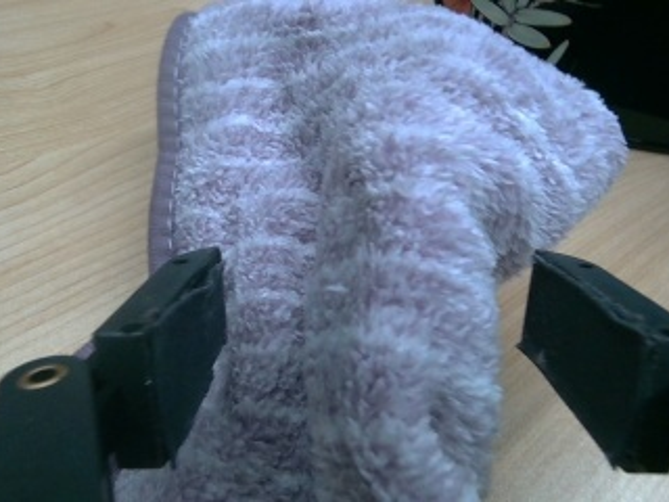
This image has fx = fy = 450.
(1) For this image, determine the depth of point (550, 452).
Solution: 11.9 centimetres
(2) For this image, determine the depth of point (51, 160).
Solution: 17.2 centimetres
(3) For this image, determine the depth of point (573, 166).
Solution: 8.4 centimetres
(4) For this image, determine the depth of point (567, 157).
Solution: 8.3 centimetres
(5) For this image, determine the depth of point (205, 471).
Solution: 8.2 centimetres
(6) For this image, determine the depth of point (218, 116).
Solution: 10.6 centimetres
